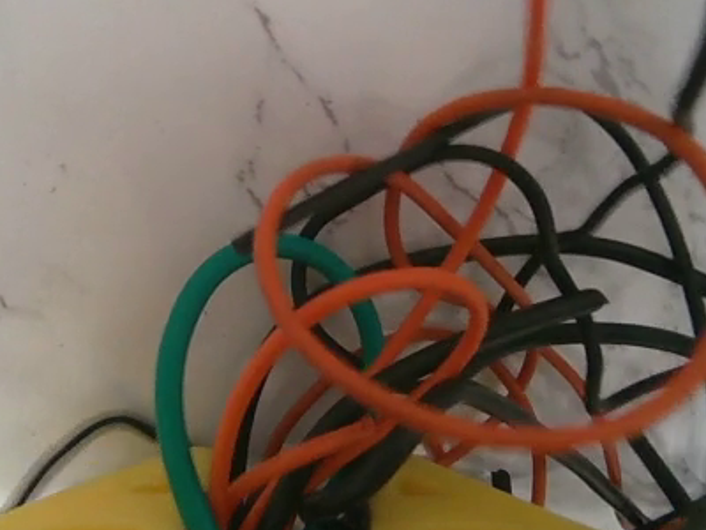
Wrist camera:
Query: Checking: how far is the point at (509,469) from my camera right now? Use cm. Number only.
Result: 11.8
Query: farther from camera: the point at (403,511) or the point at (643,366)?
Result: point at (643,366)
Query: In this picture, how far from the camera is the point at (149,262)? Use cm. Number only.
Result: 8.2
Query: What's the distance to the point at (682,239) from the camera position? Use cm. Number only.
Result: 10.2
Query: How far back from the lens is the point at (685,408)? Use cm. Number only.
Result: 12.2
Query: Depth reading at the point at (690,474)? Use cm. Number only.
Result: 12.9
